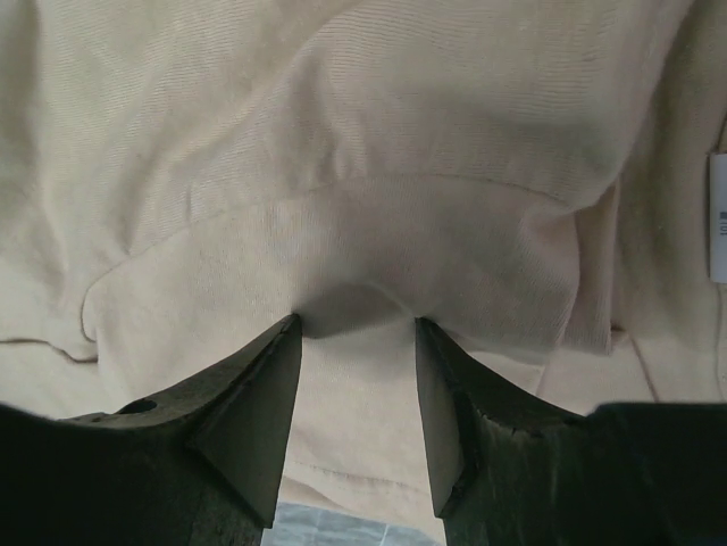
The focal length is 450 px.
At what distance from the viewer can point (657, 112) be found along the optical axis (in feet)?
0.345

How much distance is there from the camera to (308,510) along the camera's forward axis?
0.262 metres

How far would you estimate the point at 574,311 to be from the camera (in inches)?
5.47

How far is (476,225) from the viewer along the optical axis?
0.128 meters

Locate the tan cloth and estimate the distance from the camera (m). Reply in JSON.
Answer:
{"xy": [375, 137], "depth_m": 0.118}

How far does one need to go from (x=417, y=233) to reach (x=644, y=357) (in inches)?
3.26

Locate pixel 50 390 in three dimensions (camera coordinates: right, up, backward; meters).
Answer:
(-0.179, -0.067, -0.246)

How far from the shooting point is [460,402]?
0.078 meters

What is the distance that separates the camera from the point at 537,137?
111mm

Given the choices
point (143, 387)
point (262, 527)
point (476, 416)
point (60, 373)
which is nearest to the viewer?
point (476, 416)

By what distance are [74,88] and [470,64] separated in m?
0.120

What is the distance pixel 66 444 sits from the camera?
0.042m

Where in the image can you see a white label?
(718, 216)

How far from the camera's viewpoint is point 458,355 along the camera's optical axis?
10.6cm

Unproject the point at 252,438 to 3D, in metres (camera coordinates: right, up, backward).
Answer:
(-0.025, -0.035, -0.092)

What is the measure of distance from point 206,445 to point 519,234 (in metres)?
0.097

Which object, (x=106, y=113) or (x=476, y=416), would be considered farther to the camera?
(x=106, y=113)

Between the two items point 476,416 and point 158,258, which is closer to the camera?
point 476,416

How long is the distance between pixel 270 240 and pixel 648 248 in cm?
11.3
